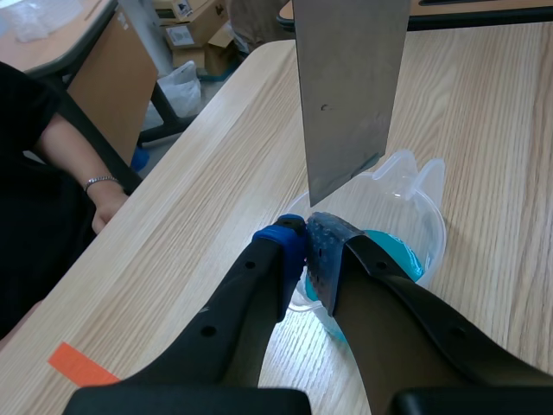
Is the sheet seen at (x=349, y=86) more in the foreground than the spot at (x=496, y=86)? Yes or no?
yes
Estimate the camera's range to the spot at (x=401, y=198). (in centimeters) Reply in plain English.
From where the picture was taken, the spot at (x=401, y=198) is about 21.4 cm away.
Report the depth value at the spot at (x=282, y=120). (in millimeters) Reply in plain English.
The spot at (x=282, y=120) is at a depth of 425 mm.
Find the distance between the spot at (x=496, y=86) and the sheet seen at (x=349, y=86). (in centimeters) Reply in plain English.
The 3D distance between the spot at (x=496, y=86) and the sheet seen at (x=349, y=86) comes to 33.7 cm.
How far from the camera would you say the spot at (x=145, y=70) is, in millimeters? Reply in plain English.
In camera coordinates, the spot at (x=145, y=70) has a depth of 1393 mm.
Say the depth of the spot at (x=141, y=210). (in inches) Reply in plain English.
In this image, the depth of the spot at (x=141, y=210) is roughly 15.5 in.
